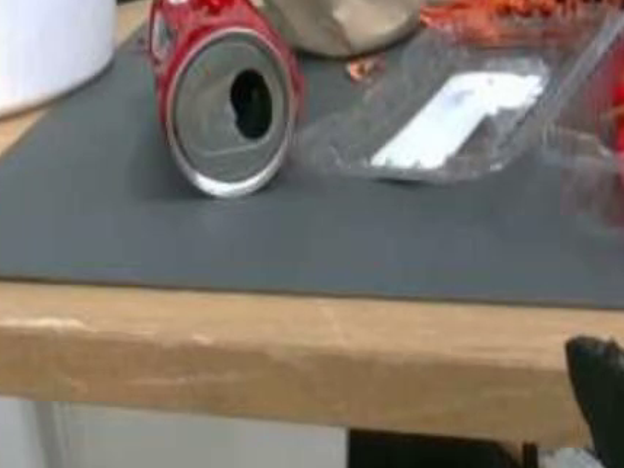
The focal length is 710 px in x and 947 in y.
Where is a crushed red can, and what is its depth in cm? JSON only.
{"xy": [227, 74], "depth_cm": 28.6}
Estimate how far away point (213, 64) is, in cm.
28.3
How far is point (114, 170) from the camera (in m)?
0.342
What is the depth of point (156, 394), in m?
0.238
